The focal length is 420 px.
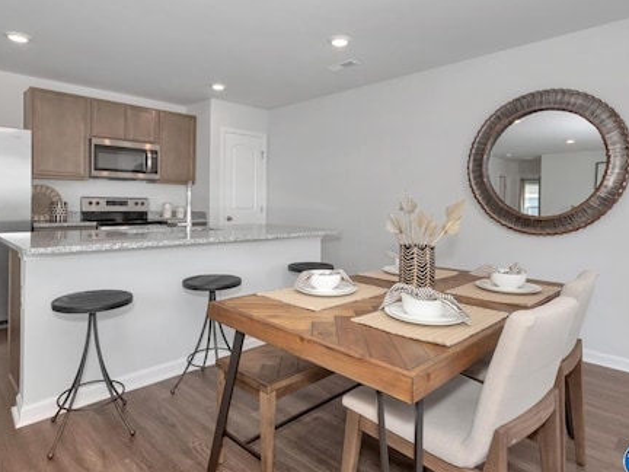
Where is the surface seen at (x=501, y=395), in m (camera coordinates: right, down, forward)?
(0.51, 0.43, 1.15)

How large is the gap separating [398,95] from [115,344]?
3.30 meters

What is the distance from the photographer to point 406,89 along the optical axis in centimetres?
405

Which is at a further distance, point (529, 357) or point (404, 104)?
point (404, 104)

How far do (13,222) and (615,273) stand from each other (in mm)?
4800

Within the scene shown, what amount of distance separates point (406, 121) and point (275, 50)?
144 centimetres

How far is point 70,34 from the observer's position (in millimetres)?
3096

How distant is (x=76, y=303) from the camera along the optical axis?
2.01 meters

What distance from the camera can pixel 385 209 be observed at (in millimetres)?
4306

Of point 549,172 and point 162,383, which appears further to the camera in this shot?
point 549,172

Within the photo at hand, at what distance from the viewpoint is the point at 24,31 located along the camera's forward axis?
3058 millimetres

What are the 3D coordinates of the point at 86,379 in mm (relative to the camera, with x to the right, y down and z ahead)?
(-1336, 840, 2440)

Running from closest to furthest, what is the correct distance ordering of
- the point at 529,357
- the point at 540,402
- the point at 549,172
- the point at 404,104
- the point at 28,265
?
the point at 529,357, the point at 540,402, the point at 28,265, the point at 549,172, the point at 404,104

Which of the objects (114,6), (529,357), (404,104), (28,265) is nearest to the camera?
(529,357)

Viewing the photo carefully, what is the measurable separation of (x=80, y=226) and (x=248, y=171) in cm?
210

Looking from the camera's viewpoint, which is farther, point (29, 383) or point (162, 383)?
point (162, 383)

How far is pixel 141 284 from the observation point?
262 centimetres

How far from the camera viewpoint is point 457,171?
372 centimetres

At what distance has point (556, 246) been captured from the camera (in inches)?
127

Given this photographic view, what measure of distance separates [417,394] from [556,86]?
3.04 metres

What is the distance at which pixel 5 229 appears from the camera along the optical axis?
3.57m

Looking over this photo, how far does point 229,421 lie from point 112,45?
2979mm

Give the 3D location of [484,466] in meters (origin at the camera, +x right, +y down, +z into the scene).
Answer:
(0.47, 0.65, 1.19)
